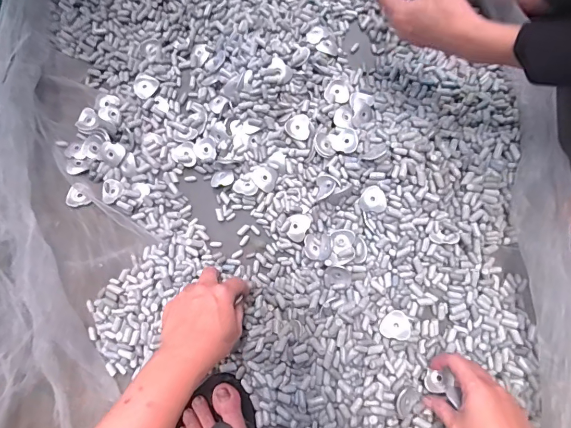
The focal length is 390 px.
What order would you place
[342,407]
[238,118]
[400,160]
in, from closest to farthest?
[342,407] < [400,160] < [238,118]

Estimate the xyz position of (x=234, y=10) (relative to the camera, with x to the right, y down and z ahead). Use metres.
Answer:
(-0.079, -0.316, 0.608)

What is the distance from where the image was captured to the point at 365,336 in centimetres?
48.2

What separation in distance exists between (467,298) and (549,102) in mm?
274

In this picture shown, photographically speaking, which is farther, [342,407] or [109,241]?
[109,241]

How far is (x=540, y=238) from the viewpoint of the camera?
0.461m

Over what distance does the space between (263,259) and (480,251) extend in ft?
0.931

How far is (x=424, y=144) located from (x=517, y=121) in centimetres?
14.9

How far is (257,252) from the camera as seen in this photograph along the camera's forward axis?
0.531 meters

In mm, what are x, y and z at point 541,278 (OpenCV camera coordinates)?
(292, 73, 447)

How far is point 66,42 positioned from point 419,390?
2.322ft

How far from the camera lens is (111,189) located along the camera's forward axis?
55.6 cm

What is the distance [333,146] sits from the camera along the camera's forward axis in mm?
534

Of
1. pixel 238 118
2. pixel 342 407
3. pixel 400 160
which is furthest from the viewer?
pixel 238 118

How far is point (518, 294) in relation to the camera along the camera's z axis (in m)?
0.503

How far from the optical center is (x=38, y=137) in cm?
55.0

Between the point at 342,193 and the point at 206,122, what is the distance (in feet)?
0.743

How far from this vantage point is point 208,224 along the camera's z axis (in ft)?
1.805

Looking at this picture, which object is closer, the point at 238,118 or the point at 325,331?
the point at 325,331

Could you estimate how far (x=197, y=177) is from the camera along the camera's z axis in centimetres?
56.7

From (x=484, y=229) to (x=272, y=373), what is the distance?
32.2 centimetres

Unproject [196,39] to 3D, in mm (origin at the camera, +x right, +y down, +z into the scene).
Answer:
(-139, -273, 613)

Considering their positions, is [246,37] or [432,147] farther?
[246,37]
